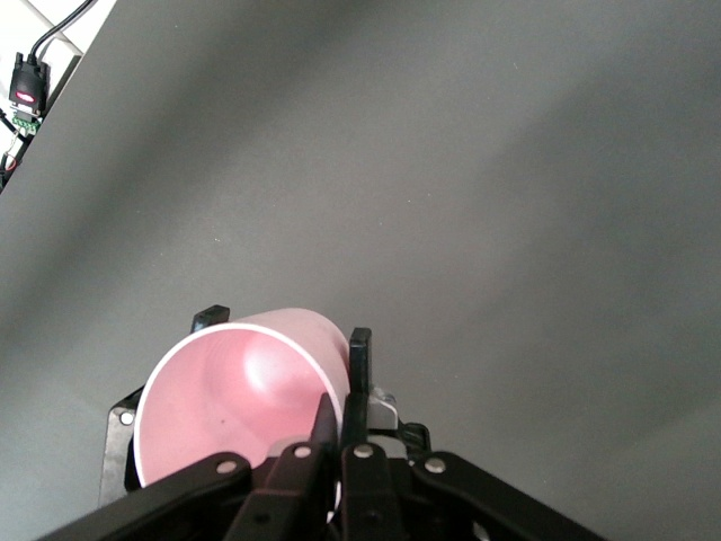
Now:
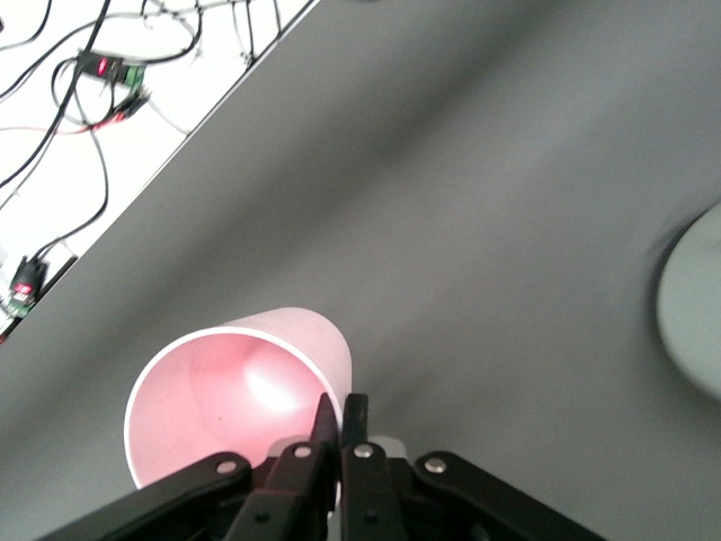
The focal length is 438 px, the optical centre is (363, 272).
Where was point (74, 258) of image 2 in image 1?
[77, 60]
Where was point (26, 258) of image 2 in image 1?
[22, 56]
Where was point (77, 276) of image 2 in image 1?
[86, 79]
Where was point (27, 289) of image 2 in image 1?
[30, 99]
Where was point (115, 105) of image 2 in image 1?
out of view
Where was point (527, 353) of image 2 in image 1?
[633, 139]
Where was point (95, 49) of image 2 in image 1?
out of view
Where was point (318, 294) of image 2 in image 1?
[378, 79]
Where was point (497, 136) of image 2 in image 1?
out of view
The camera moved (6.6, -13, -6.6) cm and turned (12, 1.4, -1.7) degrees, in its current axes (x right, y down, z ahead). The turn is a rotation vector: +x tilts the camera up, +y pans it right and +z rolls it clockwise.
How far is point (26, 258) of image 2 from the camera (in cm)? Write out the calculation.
Match in image 1: (22, 56)
Lens distortion: small
With the camera's turn undone = (22, 56) rotated by (-12, -1.4, 1.7) degrees = (37, 149)
Disparity in y = 149 − 258 = -109 px
Pixels from centre = 149 − 272 = -123 px
Depth = (focal length × move down − pixels from centre × move ahead) / disparity = (438 × (-13) − (-123) × (-6.6)) / (-109) = (-5694 − 811.8) / (-109) = -6505.8 / (-109) = 59.7 cm
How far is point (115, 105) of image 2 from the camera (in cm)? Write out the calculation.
Match in image 1: out of view, so can't triangulate
Depth by eye ≈ 54.8 cm
